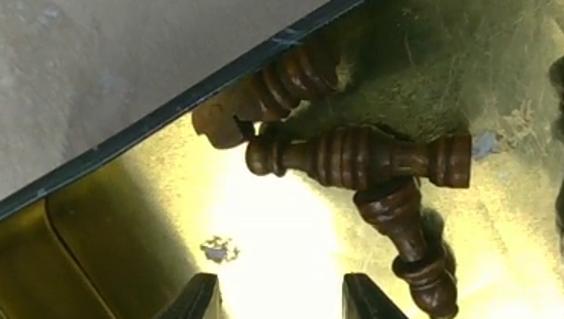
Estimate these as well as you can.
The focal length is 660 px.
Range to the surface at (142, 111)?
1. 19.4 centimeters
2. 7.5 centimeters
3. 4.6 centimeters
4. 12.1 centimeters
1
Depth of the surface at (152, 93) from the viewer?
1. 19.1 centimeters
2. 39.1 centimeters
1
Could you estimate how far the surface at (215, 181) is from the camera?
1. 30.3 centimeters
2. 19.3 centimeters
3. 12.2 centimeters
2
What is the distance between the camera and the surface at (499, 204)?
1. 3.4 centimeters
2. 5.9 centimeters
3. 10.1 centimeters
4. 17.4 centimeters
4
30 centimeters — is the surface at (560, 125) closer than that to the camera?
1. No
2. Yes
2
